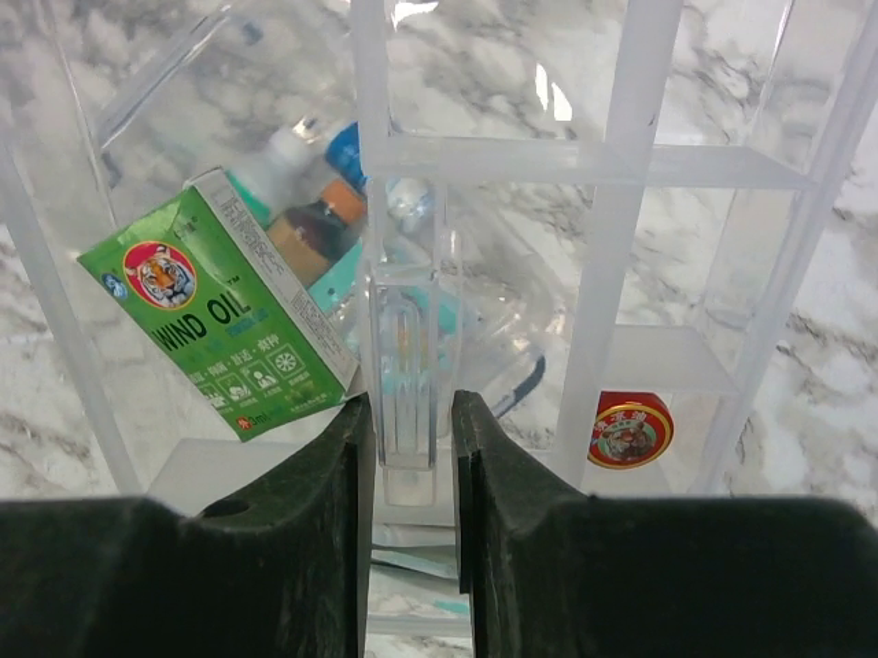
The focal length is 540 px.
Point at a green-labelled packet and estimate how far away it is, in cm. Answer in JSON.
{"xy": [194, 270], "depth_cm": 11.0}
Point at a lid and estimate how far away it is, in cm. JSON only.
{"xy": [336, 195], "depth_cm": 33.2}
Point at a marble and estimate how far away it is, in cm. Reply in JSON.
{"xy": [483, 67], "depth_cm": 35.5}
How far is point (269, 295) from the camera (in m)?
0.115
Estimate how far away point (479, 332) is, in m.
0.370
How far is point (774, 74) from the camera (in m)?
0.348
